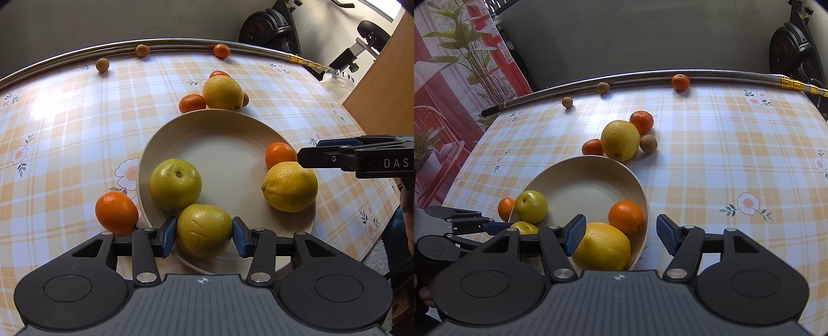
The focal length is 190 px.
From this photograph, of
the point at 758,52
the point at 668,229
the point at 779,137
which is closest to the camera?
the point at 668,229

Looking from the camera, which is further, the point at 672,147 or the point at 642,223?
the point at 672,147

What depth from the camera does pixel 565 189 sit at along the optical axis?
27.4 centimetres

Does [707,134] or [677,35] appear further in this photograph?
[677,35]

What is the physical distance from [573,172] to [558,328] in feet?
0.823

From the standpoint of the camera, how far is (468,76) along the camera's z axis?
61.8cm

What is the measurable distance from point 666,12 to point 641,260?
1.356 m

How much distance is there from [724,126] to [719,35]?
3.844ft

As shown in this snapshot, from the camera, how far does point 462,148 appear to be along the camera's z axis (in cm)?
68.2

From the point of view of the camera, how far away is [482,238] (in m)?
0.259

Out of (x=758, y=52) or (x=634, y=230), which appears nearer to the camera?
(x=634, y=230)

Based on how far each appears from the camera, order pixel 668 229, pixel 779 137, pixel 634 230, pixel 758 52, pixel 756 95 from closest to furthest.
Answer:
pixel 668 229
pixel 634 230
pixel 779 137
pixel 756 95
pixel 758 52

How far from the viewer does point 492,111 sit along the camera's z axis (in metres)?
0.579

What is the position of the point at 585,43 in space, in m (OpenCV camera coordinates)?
(-0.255, -0.957, 1.205)

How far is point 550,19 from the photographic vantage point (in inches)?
41.25

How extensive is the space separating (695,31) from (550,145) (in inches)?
48.97

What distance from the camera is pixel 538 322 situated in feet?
0.111

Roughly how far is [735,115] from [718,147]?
0.088m

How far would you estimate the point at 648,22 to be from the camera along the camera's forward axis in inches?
39.32

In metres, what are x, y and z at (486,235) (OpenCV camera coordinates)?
(-0.231, 0.113, 0.263)

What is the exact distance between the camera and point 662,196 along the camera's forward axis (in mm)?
233

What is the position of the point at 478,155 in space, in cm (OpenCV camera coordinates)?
(-40.0, -4.4, 43.5)

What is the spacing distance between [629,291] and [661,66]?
4.888 ft
